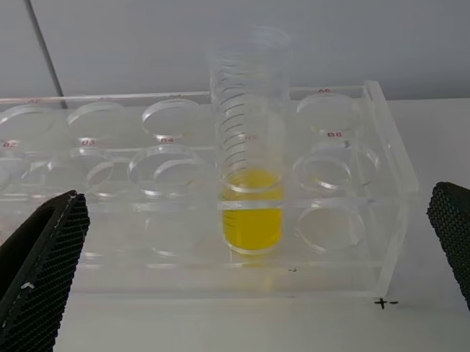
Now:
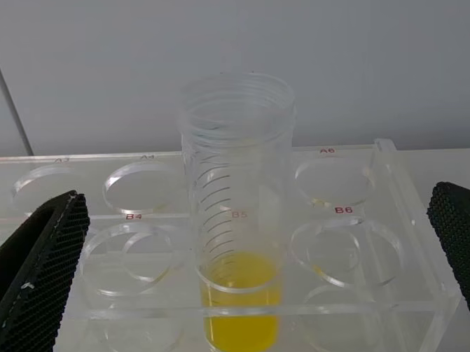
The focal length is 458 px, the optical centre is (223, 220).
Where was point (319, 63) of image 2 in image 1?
[322, 18]
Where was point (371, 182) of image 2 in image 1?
[358, 114]
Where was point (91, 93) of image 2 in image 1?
[118, 46]
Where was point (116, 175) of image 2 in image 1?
[150, 110]
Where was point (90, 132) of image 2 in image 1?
[117, 82]
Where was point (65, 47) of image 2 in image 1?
[96, 3]
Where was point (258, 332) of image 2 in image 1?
[265, 229]
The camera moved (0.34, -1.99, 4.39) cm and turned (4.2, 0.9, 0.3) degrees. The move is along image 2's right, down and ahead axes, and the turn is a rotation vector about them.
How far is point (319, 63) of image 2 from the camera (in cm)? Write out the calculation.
In image 1: (322, 18)
Lens distortion: small
With the camera's turn undone = (322, 18) rotated by (-4.2, -0.9, -0.3) degrees = (311, 57)
Shift in x = 311 − 319 = -8 px, too small to triangulate
Estimated depth ≈ 28.0 cm
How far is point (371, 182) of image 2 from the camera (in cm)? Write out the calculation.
In image 1: (358, 114)
Lens distortion: small
With the camera's turn undone = (358, 114) rotated by (-4.2, -0.9, -0.3) degrees = (348, 149)
Shift in y = 149 − 182 = -33 px
Pixels from centre = 149 − 220 = -71 px
Depth = (focal length × move down − pixels from centre × move ahead) ÷ shift = (458 × (-1.99) − (-71) × 4.39) ÷ (-33) = (-911.42 − (-311.69)) ÷ (-33) = -599.73 ÷ (-33) = 18.2 cm
